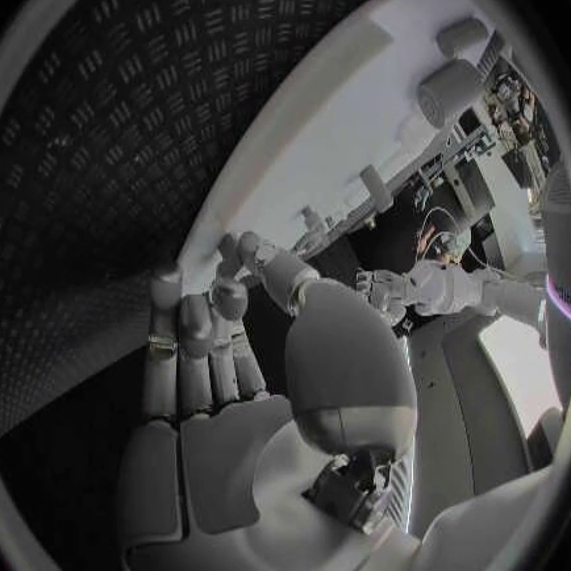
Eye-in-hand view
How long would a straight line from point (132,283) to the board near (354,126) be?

Somewhere around 15.6 cm.

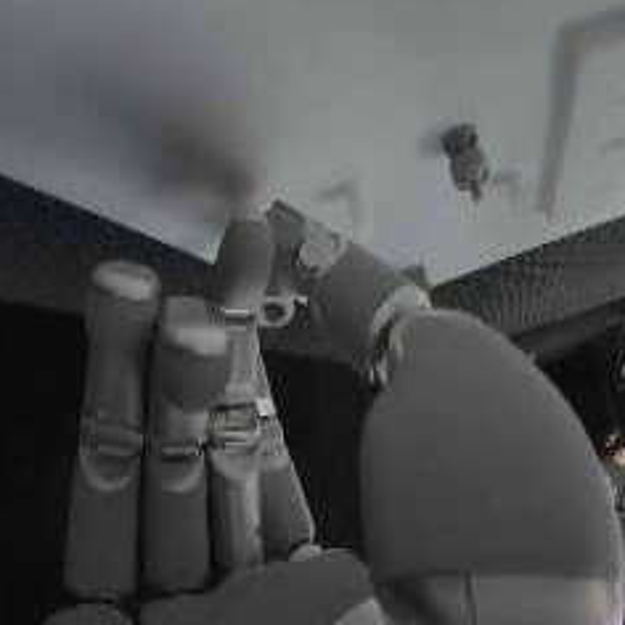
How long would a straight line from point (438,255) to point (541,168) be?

Somewhere around 8.3 cm.

